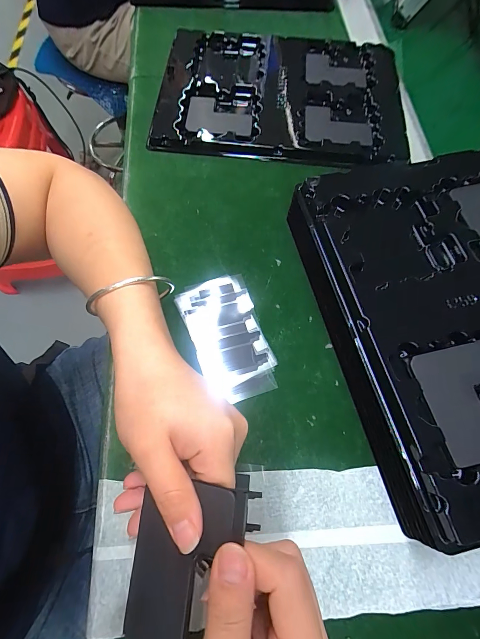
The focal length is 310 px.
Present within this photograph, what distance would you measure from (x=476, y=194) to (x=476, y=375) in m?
0.170

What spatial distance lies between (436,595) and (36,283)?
1.231 m

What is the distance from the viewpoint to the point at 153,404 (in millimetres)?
155

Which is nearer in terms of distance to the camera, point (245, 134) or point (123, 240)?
point (123, 240)

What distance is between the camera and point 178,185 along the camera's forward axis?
34.4 cm

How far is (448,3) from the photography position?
0.526m

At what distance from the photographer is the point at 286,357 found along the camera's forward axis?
270mm

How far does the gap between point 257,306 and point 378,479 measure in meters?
0.170

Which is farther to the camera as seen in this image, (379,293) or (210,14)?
(210,14)

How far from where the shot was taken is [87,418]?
1.423ft

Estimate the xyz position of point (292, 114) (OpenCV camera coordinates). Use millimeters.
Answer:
(59, -232, 373)

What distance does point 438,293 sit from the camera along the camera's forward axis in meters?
0.245

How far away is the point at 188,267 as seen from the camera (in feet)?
0.989

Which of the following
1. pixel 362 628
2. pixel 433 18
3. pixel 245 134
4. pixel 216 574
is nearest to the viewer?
pixel 216 574

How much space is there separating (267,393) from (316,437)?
0.052 m

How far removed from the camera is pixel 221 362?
0.864 feet

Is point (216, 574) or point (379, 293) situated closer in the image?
point (216, 574)

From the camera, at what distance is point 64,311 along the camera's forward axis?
44.20 inches

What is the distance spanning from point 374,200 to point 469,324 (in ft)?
0.434

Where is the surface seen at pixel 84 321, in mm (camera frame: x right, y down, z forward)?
(-589, 13, 1162)

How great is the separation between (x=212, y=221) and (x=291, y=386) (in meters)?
0.184

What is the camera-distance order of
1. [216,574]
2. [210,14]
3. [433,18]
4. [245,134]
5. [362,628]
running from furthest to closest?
[433,18] > [210,14] > [245,134] > [362,628] > [216,574]

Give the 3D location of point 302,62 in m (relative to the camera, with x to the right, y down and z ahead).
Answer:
(0.079, -0.330, 0.428)
